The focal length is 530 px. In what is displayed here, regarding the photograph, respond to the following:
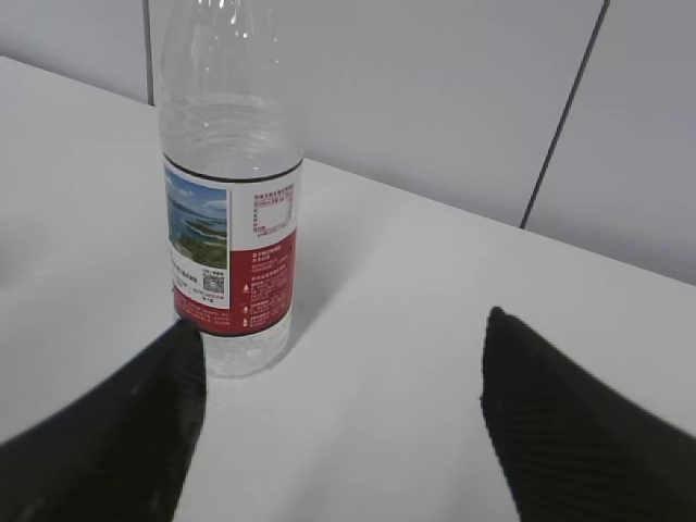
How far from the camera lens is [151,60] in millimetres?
570

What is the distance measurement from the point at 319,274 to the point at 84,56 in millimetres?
429

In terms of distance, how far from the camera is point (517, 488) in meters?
0.104

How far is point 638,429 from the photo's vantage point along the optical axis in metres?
0.076

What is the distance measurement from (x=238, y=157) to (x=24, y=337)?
0.584 ft

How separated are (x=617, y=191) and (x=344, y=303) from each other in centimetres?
25.1

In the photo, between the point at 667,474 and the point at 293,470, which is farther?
the point at 293,470

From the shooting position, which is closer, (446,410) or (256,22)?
(446,410)

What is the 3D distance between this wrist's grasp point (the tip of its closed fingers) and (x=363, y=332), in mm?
215

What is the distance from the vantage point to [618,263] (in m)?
0.439

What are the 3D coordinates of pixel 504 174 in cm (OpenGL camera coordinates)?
(13.4, 5.8, -46.7)

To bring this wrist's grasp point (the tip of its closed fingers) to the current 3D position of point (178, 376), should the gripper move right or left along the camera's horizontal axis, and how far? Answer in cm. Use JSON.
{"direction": "left", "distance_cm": 3.1}

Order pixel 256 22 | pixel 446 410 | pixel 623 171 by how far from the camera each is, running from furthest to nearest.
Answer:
1. pixel 256 22
2. pixel 623 171
3. pixel 446 410

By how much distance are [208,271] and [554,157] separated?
0.316 m

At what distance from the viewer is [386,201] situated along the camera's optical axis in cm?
47.5

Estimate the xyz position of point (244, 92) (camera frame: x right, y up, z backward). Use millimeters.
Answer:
(-43, 60, -216)

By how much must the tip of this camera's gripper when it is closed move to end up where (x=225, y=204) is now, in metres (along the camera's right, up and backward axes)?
(-0.052, 0.041, -0.107)

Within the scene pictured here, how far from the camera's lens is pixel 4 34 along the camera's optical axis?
64.4cm

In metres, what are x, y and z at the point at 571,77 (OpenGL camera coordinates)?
(0.168, 0.124, -0.408)

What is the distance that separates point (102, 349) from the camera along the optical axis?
0.978 ft

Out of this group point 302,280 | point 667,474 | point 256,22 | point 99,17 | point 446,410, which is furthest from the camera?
point 99,17

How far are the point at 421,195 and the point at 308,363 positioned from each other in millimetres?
250

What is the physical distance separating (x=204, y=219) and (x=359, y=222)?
0.722 feet

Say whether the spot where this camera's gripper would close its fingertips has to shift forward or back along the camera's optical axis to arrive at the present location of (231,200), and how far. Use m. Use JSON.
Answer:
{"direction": "forward", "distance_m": 0.106}

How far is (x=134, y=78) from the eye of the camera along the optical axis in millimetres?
592

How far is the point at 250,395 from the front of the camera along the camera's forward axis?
0.932 feet

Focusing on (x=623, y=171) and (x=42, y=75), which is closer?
(x=623, y=171)
